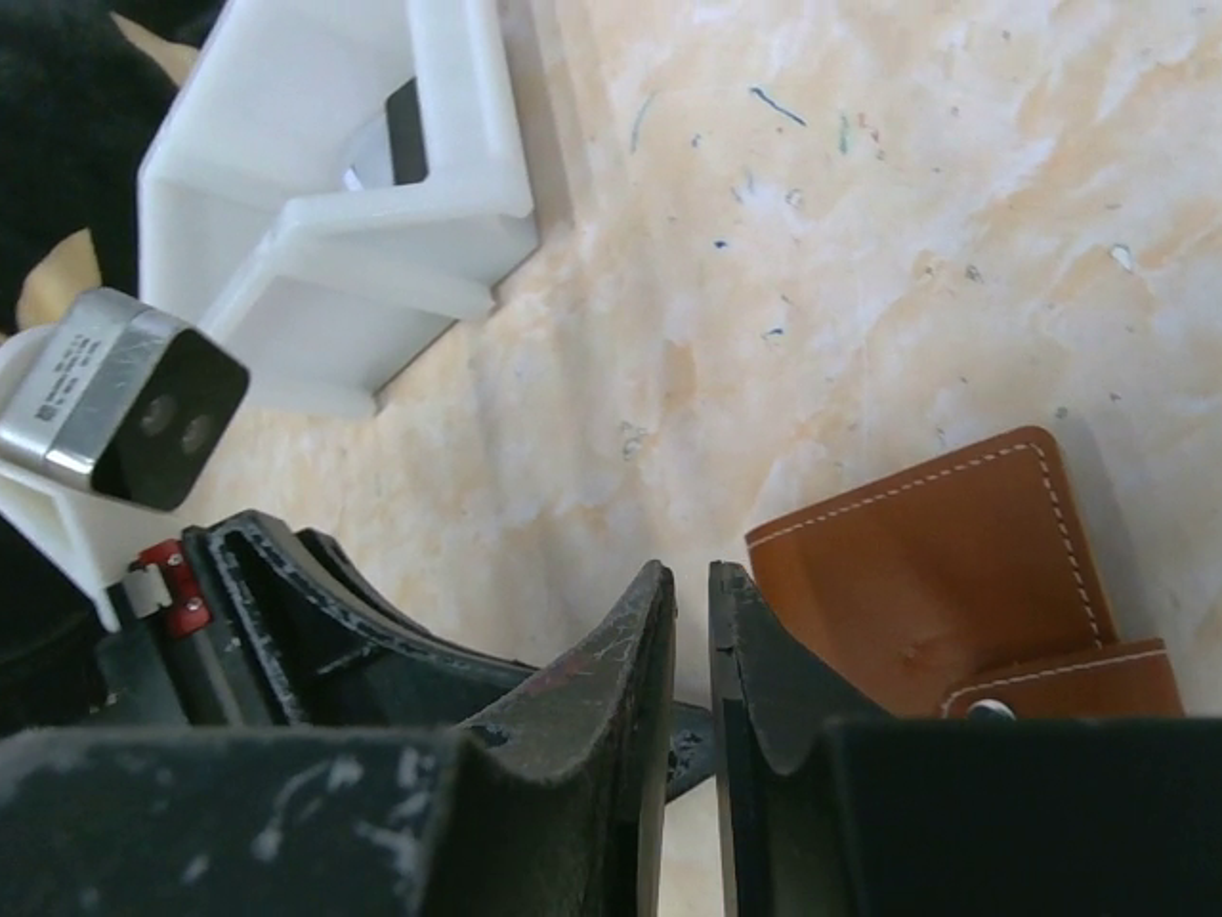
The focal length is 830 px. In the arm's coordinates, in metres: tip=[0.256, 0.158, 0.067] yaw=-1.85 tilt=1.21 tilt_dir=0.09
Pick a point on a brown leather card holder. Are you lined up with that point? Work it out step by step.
Brown leather card holder: at (927, 577)
Spot straight below the gripper: (823, 585)
Gap right in the image: about 0.024 m
Gap up in the image: about 0.001 m
Image right, in the arm's axes = (cos(yaw), sin(yaw)) = (cos(-1.85), sin(-1.85)) = (-0.276, -0.961)
Image up, in the arm's axes = (-sin(yaw), cos(yaw)) = (0.961, -0.276)
Move = gap right * image right + gap up * image up = 0.024 * (-0.276, -0.961) + 0.001 * (0.961, -0.276) = (-0.006, -0.023) m
Goal = tip + move = (0.256, 0.158) + (-0.006, -0.023) = (0.250, 0.135) m
Distance to move = sqrt((-0.006)^2 + (-0.023)^2) = 0.024 m
Lined up (within 0.02 m)? 0.024 >= 0.02, so no
